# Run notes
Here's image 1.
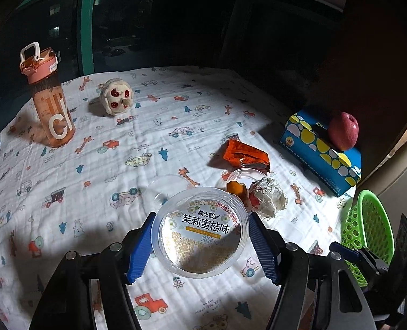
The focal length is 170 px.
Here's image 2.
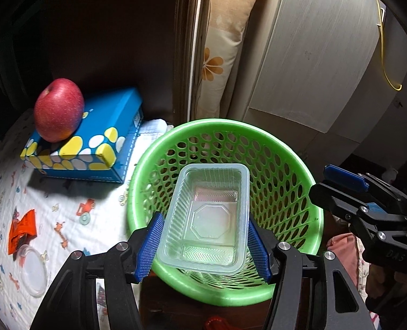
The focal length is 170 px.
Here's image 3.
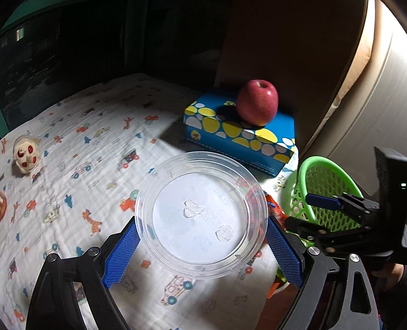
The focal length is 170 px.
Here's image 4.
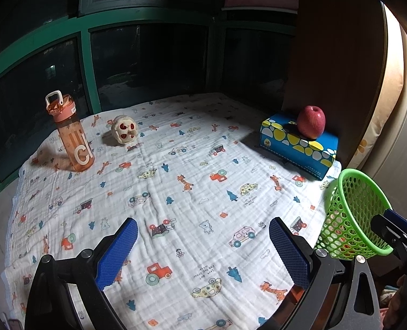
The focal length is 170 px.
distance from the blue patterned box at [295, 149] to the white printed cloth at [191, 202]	297 mm
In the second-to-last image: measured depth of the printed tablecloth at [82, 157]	295 mm
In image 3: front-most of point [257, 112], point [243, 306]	Point [243, 306]
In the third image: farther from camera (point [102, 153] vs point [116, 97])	Point [116, 97]
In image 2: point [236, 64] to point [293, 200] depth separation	348 mm
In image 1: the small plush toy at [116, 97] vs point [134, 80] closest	The small plush toy at [116, 97]
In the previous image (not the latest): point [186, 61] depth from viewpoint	540 mm
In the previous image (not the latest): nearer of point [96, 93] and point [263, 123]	Point [263, 123]
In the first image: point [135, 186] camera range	245 mm
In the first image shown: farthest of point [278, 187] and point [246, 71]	Point [246, 71]
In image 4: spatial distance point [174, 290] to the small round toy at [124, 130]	424 mm
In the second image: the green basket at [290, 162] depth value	253 mm
